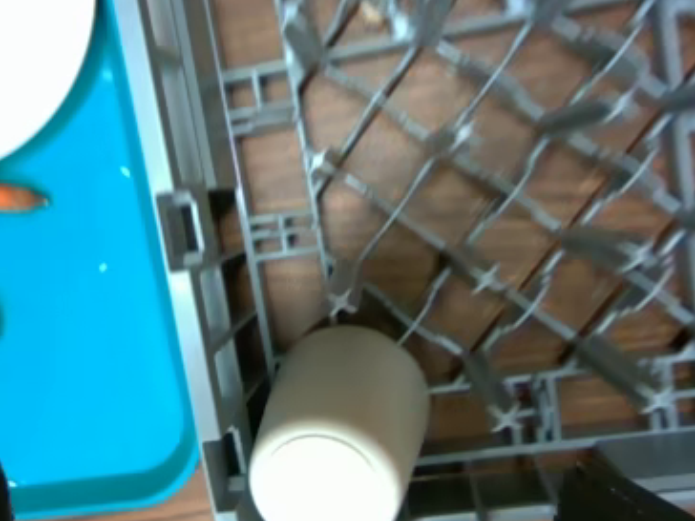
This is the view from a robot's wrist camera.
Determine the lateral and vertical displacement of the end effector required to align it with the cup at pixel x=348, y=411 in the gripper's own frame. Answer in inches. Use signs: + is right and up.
(1.0, -2.9)
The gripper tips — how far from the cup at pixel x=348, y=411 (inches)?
5.4
